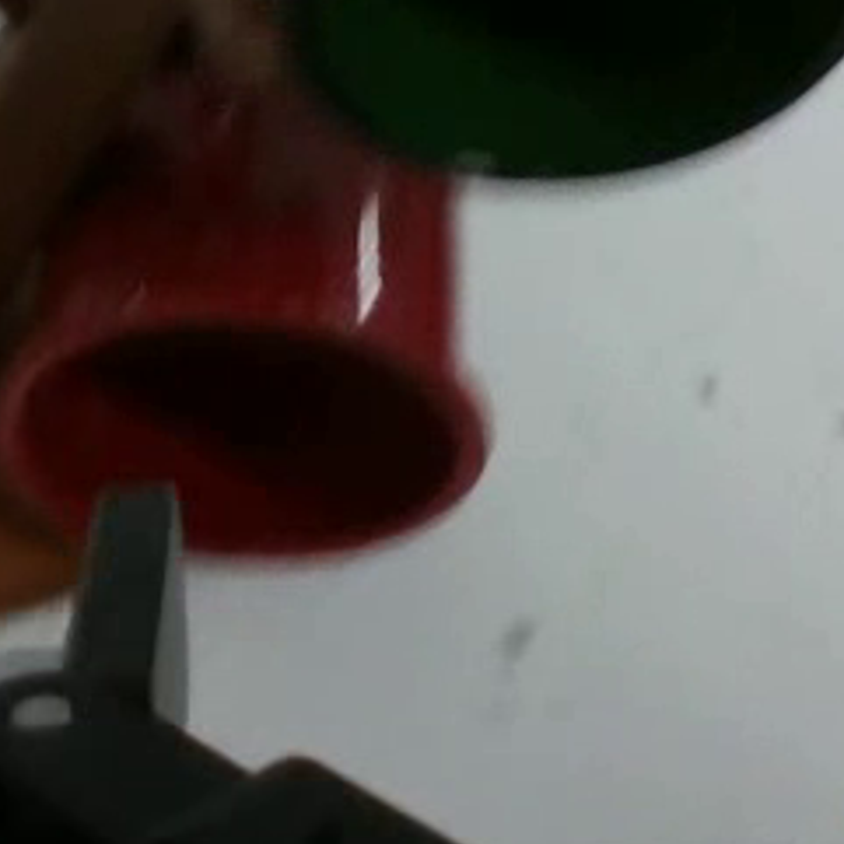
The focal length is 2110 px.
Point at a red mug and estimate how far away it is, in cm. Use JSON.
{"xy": [243, 320], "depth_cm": 37.1}
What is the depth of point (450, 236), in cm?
41.3
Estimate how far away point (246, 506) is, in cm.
44.6
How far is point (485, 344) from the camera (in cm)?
55.6
